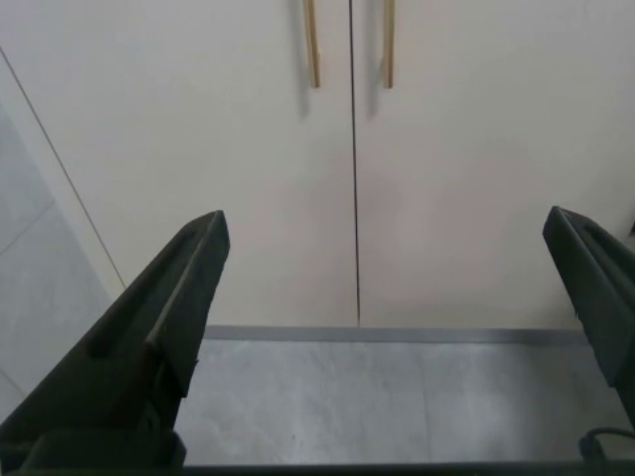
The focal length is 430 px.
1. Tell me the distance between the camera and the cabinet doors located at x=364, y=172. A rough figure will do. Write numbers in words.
twenty-two inches
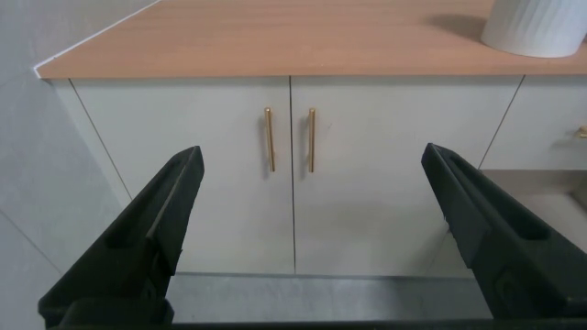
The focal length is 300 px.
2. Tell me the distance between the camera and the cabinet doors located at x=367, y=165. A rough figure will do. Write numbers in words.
twenty-five inches
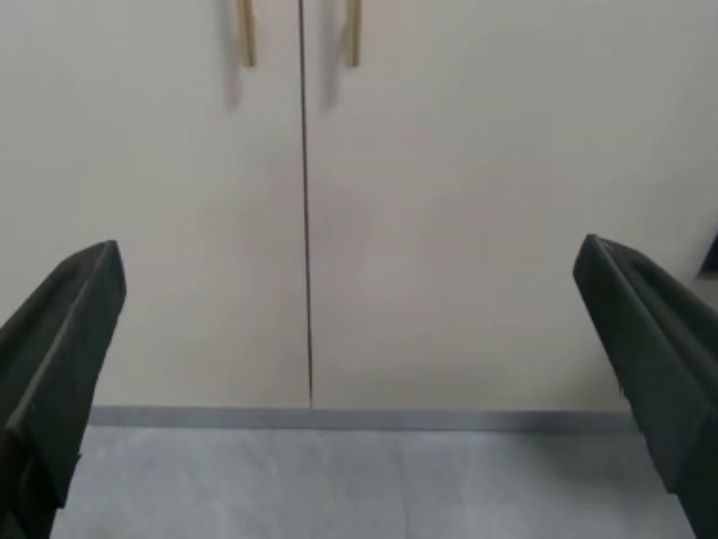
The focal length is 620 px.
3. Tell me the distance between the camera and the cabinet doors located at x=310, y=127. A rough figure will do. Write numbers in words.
twenty-one inches
